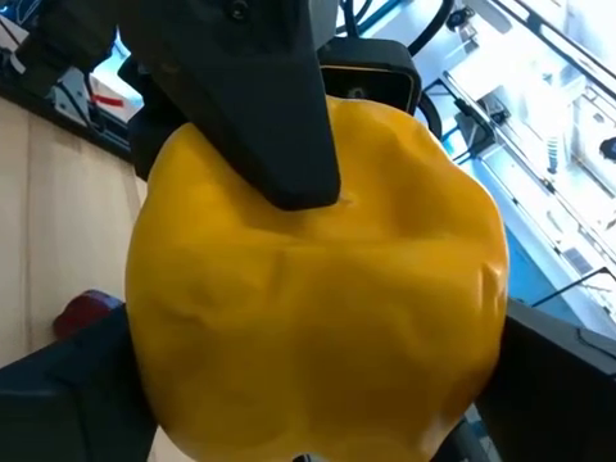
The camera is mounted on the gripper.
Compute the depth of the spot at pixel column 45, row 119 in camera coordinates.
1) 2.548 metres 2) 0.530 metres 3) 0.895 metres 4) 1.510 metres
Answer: 2
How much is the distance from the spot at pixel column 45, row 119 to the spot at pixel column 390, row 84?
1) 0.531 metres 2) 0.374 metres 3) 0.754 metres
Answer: 1
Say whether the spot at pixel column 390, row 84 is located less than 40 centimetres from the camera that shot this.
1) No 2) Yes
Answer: 2
